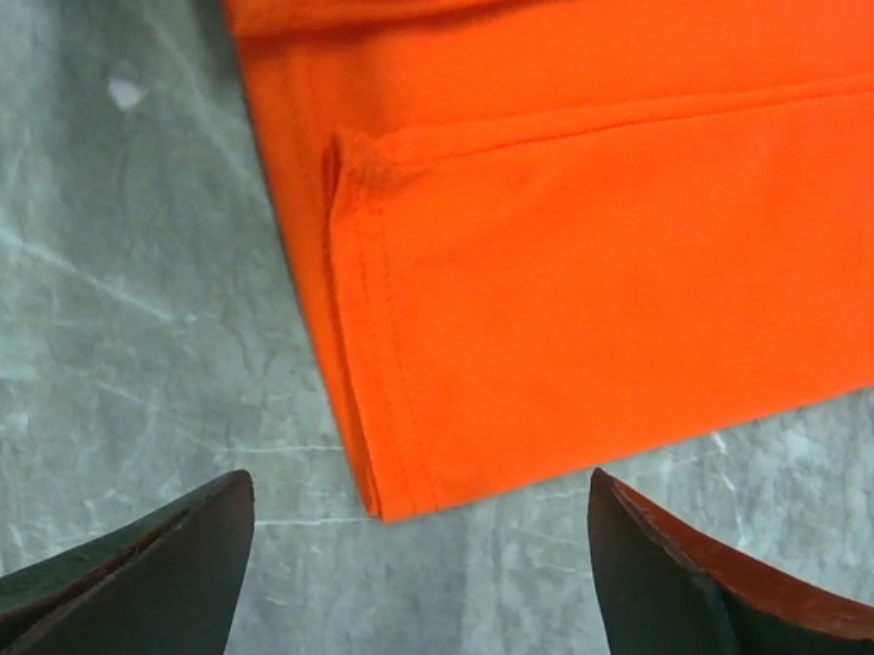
Distance from the jaw tips to the orange cloth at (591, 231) along the approach axis in cm? Answer in JSON.
Answer:
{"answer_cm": 8.6}
For alignment with the orange cloth, would you move the gripper left or right? Answer in JSON.
Answer:
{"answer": "right"}
